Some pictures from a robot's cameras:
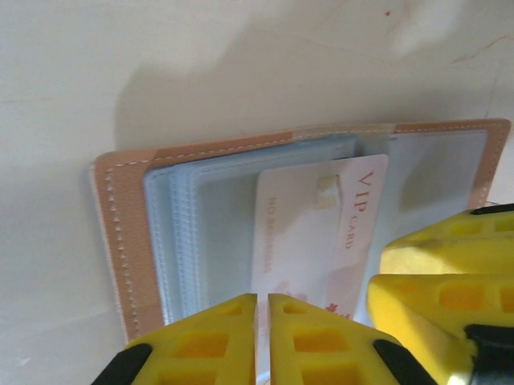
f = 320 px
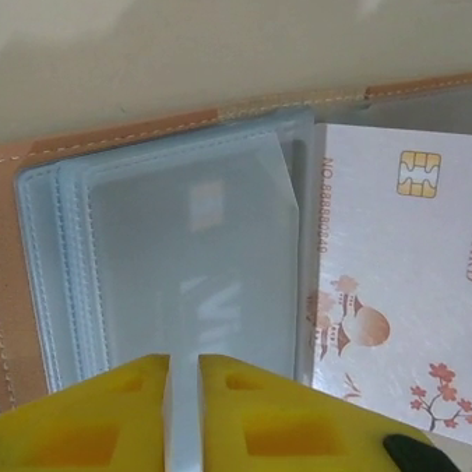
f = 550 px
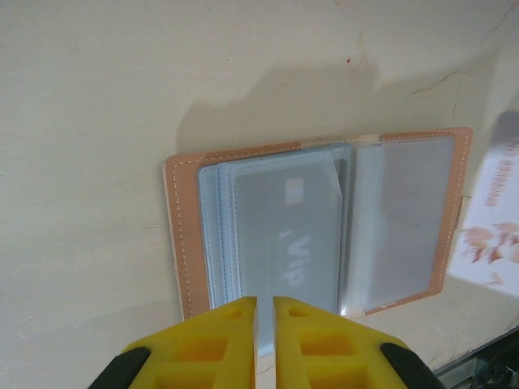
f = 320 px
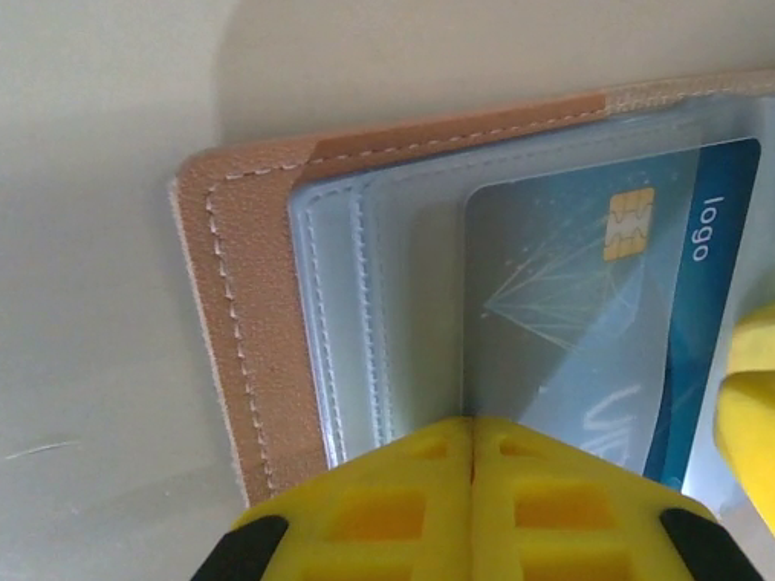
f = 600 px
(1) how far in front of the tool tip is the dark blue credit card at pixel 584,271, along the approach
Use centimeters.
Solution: 1.6
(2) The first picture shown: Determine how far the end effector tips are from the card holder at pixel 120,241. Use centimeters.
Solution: 4.5
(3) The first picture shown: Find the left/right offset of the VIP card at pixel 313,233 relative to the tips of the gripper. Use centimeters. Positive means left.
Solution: -1.8
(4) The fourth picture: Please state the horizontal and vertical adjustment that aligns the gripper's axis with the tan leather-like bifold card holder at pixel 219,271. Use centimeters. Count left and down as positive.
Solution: (+3.1, -3.5)
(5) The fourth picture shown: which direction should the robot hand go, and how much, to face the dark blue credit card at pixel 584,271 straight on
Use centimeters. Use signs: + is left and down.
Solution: (-1.8, -2.3)
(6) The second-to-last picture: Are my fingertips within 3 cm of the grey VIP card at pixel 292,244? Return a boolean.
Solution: false
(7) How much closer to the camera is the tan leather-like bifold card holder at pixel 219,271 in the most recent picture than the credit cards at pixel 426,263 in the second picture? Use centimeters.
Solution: 6.2
